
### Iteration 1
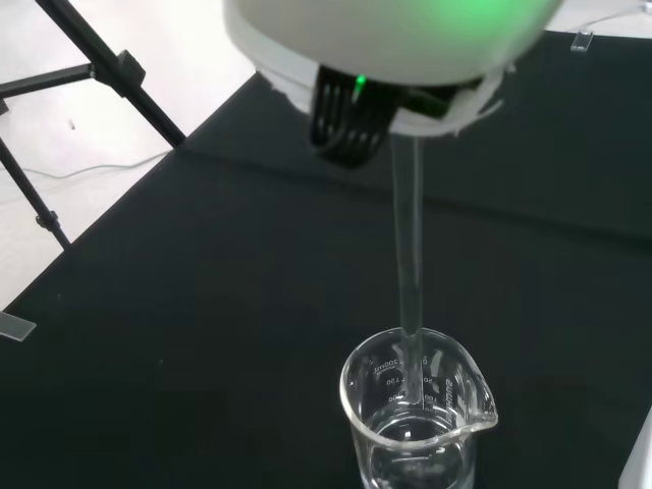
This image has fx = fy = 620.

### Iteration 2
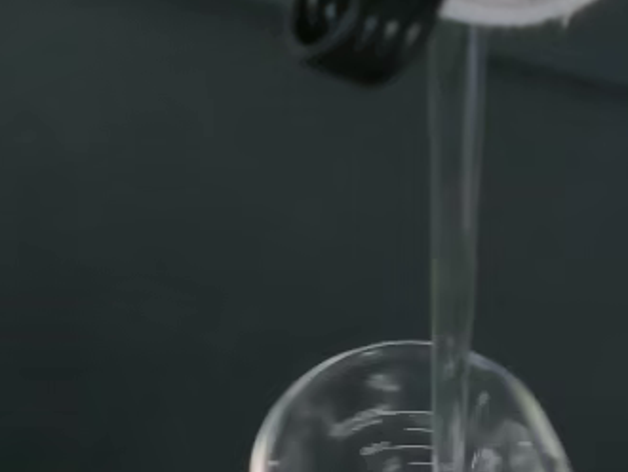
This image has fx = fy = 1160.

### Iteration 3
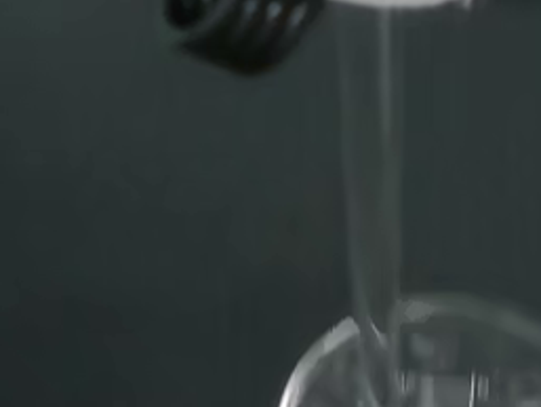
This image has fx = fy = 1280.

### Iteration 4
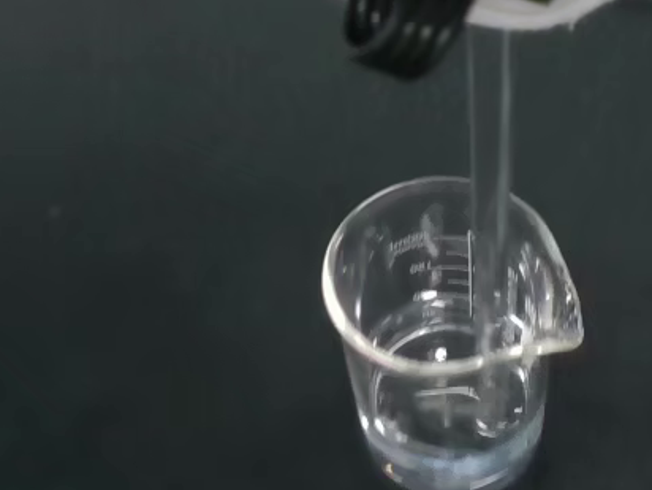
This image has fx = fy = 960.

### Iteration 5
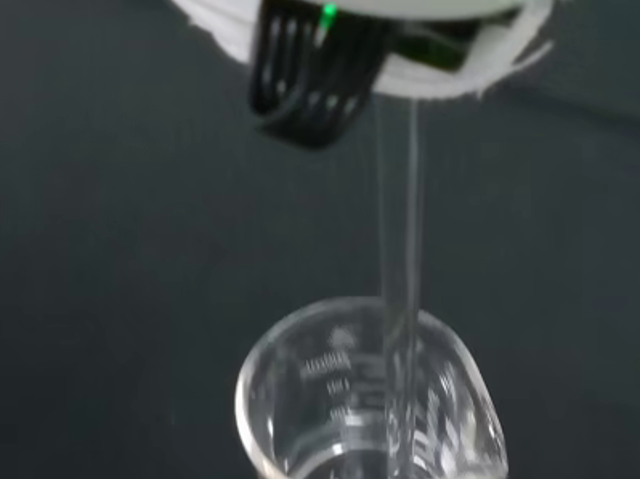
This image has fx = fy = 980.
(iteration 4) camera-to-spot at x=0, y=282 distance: 407 mm
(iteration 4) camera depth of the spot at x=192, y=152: 438 mm
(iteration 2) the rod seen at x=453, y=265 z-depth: 412 mm
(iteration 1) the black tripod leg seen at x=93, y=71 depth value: 624 mm
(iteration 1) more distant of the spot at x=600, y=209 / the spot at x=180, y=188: the spot at x=180, y=188
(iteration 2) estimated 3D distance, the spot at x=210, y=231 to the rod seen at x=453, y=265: 93 mm
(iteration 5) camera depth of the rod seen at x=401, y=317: 286 mm
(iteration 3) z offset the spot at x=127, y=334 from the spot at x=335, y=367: 117 mm
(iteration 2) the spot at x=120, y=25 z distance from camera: 527 mm
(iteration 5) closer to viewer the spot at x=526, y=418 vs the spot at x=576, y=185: the spot at x=526, y=418
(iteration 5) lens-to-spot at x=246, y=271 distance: 417 mm
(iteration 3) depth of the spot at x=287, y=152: 430 mm
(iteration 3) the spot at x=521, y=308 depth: 383 mm
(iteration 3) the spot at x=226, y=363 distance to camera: 376 mm
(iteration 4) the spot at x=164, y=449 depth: 353 mm
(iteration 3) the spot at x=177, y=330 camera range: 385 mm
